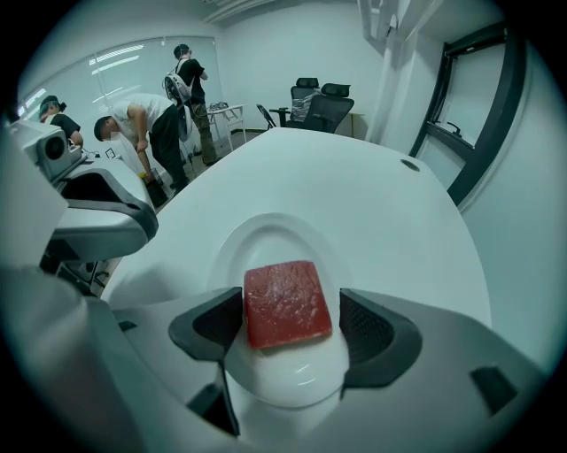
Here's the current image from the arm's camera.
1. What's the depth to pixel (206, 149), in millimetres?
Approx. 1802 mm.
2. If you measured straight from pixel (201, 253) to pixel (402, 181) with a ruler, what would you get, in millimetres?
Approx. 408 mm.
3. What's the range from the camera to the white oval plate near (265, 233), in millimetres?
Approx. 154 mm.
